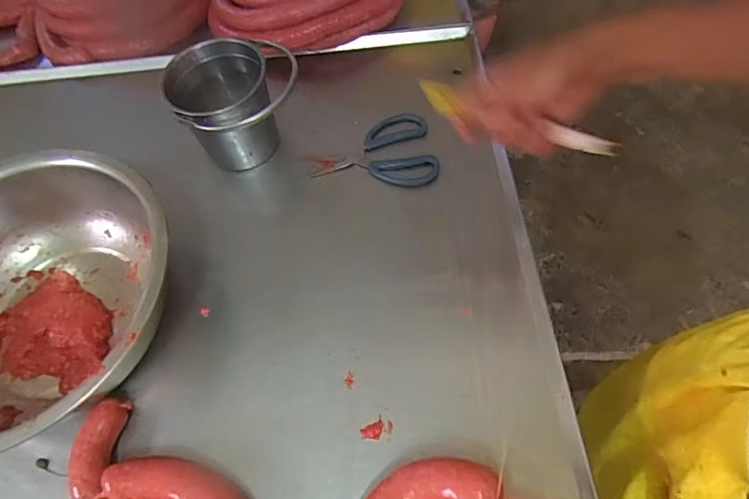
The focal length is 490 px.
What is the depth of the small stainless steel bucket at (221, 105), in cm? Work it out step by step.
Edges: (161, 84), (294, 84)
Real size ~ 18.0 cm
Apparent size = 294 - 161 = 133 px
Depth = focal length * real size / apparent size = 490 * 18.0 / 133 = 66.3 cm
